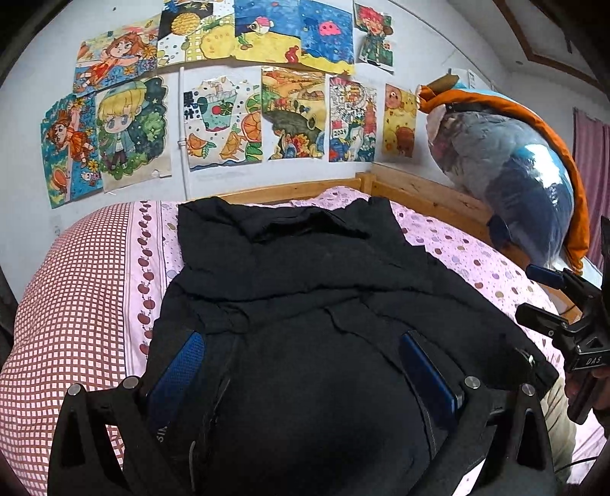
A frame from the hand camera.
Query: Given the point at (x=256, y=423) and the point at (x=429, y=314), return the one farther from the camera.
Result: point at (x=429, y=314)
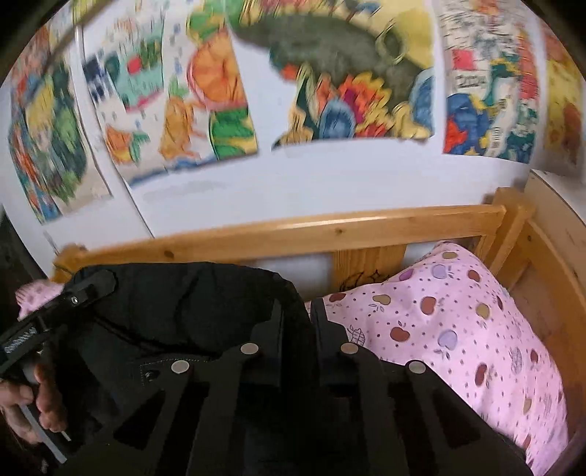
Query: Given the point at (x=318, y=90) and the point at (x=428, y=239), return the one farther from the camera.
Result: point at (x=428, y=239)
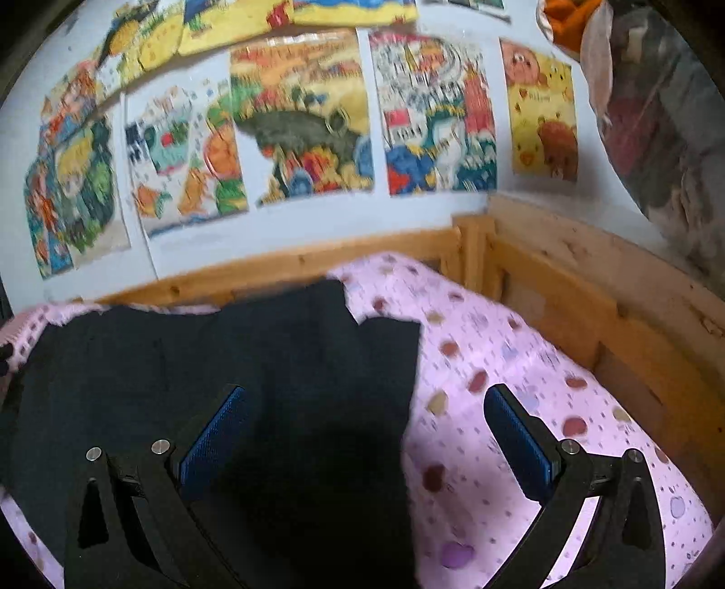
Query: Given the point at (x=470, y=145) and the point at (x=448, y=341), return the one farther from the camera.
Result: point at (x=470, y=145)
